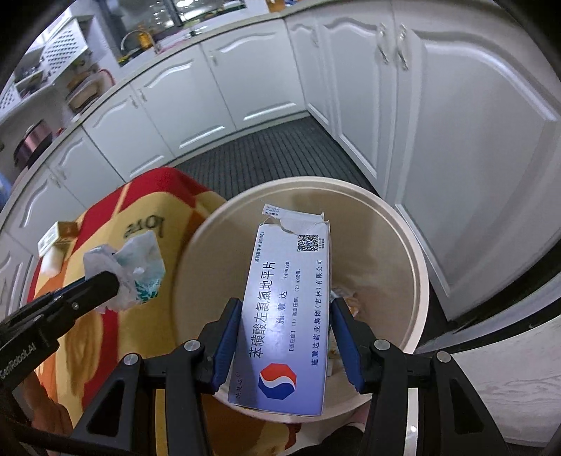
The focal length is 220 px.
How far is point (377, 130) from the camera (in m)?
0.527
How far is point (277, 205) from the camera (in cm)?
28.4
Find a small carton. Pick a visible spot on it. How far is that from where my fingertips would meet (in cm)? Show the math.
Where the fingertips would meet: at (284, 308), depth ≈ 12.9 cm
Small carton: at (279, 366), depth ≈ 9.1 cm
Ahead = object depth - fingertip depth = 9.1 - 12.9 = -3.8 cm
Right of the fingertips ≈ -0.2 cm
Down from the fingertips ≈ 1.8 cm
Distance = √(ahead² + right² + down²) = √((-3.8)² + (-0.2)² + 1.8²) = 4.2 cm
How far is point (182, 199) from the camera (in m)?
0.248
